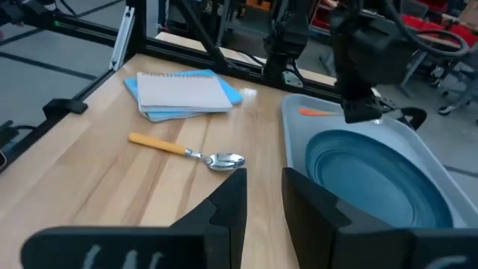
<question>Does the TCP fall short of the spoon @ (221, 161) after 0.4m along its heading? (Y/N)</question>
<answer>N.</answer>
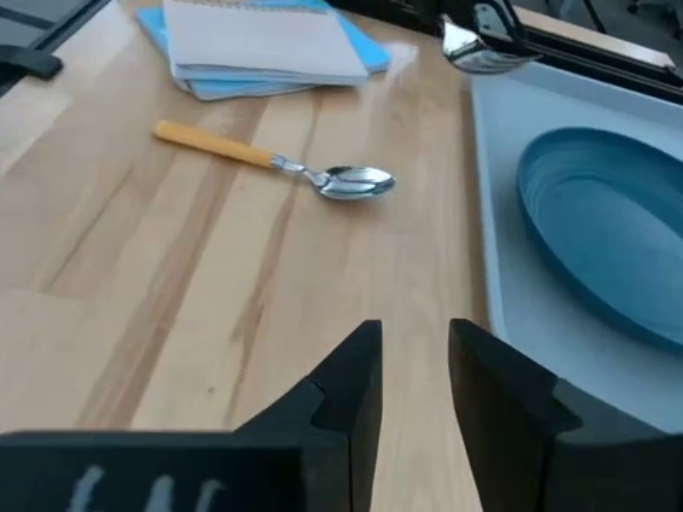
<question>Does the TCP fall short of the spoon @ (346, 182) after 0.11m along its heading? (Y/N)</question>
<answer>Y.</answer>
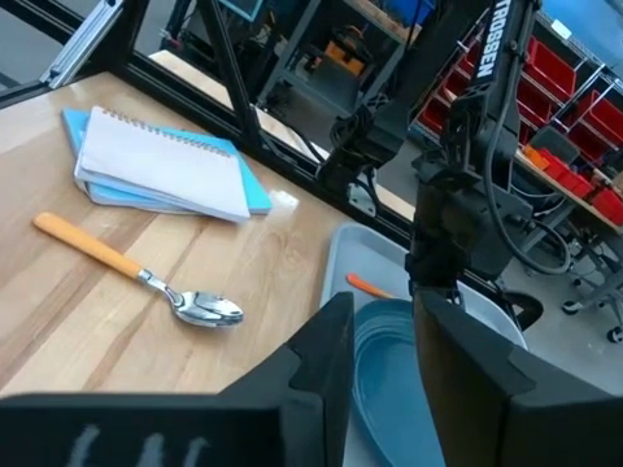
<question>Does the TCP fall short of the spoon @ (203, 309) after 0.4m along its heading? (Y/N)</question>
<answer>N.</answer>
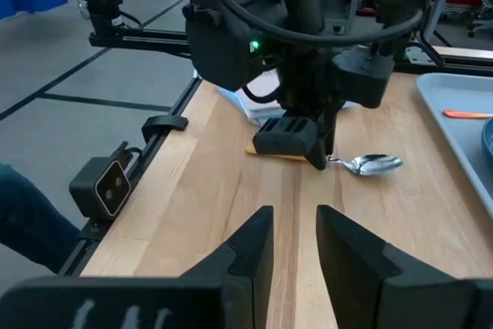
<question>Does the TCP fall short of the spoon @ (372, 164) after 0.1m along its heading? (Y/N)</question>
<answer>Y.</answer>
